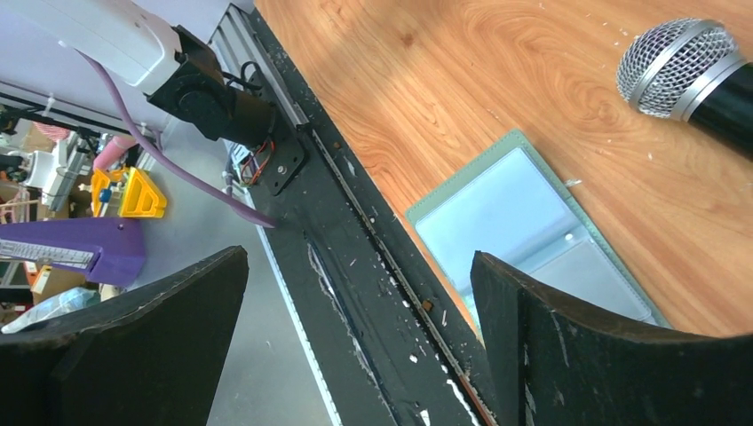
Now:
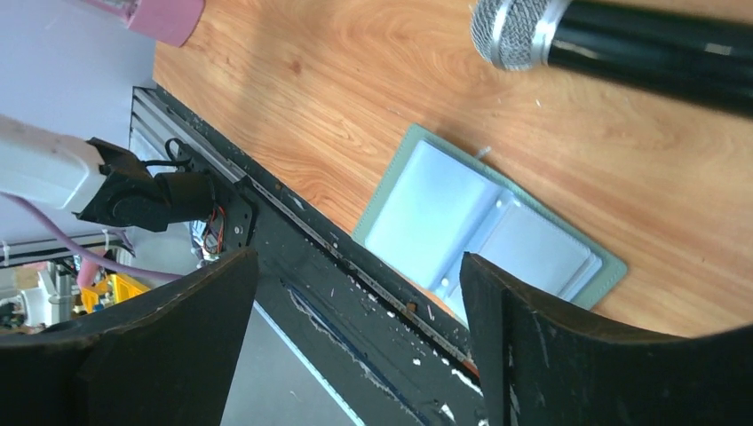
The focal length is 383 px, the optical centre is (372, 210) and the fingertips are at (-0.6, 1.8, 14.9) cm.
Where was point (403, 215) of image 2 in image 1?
[465, 214]
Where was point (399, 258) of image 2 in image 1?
[446, 253]
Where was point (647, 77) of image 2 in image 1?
out of view
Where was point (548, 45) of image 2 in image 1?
[698, 101]
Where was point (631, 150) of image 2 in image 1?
[734, 233]
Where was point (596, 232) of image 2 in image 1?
[662, 299]
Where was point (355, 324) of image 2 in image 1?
[364, 300]
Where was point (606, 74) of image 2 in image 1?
[750, 149]
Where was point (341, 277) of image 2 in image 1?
[368, 251]
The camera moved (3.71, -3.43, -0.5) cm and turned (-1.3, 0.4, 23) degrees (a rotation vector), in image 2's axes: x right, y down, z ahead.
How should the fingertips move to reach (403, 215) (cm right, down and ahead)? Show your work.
Match in image 1: (465, 214)
Lens distortion: small
With the camera's turn undone = (465, 214) rotated by (1.3, -0.4, -23) degrees = (455, 169)
Parallax in x = 455 - 403 = 52 px
Pixels from centre = 455 - 372 = 83 px
Depth = (focal length * move right - pixels from centre * move ahead) / parallax = (383 * 3.71 - 83 * (-0.5)) / 52 = (1420.93 - (-41.5)) / 52 = 1462.43 / 52 = 28.1 cm
Right of the camera = (x - centre x) * depth / focal length = (403 - 372) * 28.1 / 383 = 2.3 cm
Down from the camera = (y - centre y) * depth / focal length = (215 - 210) * 28.1 / 383 = 0.4 cm
Offset = (right, down, depth) - fingertips = (2.3, 0.4, 28.1) - (-0.6, 1.8, 14.9) = (2.9, -1.4, 13.2) cm
Is that point where the fingertips would close? no
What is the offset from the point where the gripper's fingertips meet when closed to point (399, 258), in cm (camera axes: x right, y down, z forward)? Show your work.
Match in image 1: (446, 253)
Lens distortion: small
With the camera's turn undone = (446, 253) rotated by (1.3, -0.4, -23) degrees = (452, 213)
Parallax in x = 452 - 399 = 53 px
Pixels from centre = 452 - 372 = 80 px
Depth = (focal length * move right - pixels from centre * move ahead) / parallax = (383 * 3.71 - 80 * (-0.5)) / 53 = (1420.93 - (-40)) / 53 = 1460.93 / 53 = 27.6 cm
Right of the camera = (x - centre x) * depth / focal length = (399 - 372) * 27.6 / 383 = 1.9 cm
Down from the camera = (y - centre y) * depth / focal length = (258 - 210) * 27.6 / 383 = 3.5 cm
Offset = (right, down, depth) - fingertips = (1.9, 3.5, 27.6) - (-0.6, 1.8, 14.9) = (2.5, 1.7, 12.7) cm
Is that point where the fingertips would close? no
